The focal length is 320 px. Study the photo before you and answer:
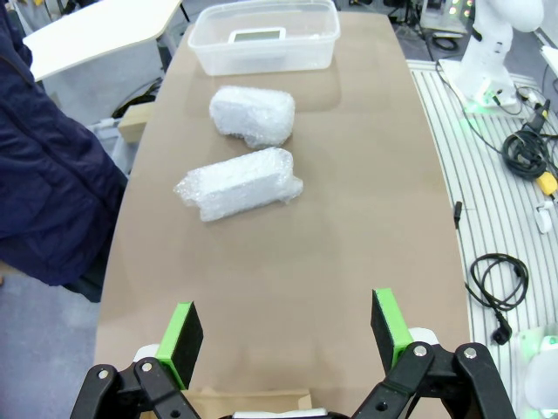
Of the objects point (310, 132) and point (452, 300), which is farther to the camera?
point (310, 132)

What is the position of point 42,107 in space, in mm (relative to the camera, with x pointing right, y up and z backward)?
(-461, 205, -461)

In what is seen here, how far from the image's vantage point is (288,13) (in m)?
0.693

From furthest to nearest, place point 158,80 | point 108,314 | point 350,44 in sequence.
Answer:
point 158,80 > point 350,44 > point 108,314

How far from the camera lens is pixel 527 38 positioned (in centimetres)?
204.3

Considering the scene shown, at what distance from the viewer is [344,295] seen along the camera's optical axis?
0.446 meters

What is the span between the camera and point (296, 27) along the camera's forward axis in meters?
0.729

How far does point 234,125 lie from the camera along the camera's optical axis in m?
0.550

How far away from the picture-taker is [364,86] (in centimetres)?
63.2

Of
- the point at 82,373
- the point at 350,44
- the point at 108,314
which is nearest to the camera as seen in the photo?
the point at 108,314

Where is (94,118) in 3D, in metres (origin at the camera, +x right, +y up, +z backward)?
(-1.400, 0.717, -2.011)

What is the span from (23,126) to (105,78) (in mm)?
2277

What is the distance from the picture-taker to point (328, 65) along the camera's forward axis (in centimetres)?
64.7

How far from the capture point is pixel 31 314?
1.440 meters

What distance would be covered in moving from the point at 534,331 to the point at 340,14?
0.949m

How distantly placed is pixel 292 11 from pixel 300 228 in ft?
1.855

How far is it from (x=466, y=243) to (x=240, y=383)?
0.522 m

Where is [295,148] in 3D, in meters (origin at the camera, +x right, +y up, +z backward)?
(0.025, 0.119, -0.570)

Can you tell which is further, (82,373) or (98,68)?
(98,68)

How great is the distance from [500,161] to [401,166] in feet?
1.278

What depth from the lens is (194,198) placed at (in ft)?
1.485

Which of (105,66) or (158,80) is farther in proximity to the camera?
(105,66)

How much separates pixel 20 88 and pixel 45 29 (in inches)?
51.87
